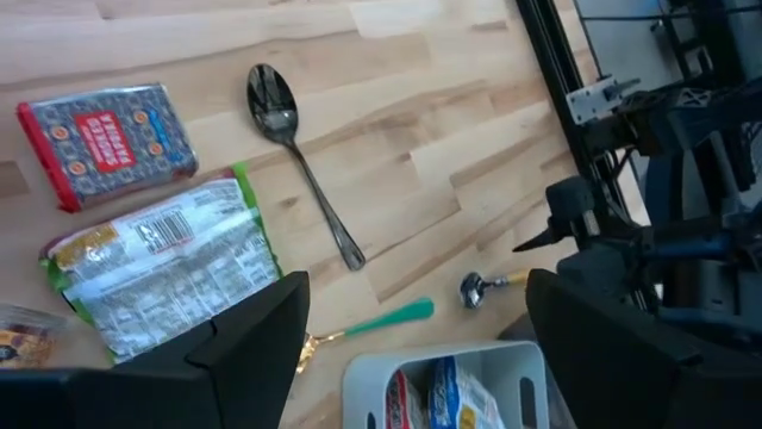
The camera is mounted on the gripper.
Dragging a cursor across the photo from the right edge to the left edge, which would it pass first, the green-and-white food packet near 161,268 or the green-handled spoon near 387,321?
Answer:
the green-handled spoon
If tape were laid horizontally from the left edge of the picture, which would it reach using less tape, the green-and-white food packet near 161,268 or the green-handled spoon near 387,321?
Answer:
the green-and-white food packet
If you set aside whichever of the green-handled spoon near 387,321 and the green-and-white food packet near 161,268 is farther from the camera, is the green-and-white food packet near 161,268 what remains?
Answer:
yes
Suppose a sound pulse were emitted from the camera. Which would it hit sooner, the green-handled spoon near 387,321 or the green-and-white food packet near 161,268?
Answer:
the green-and-white food packet
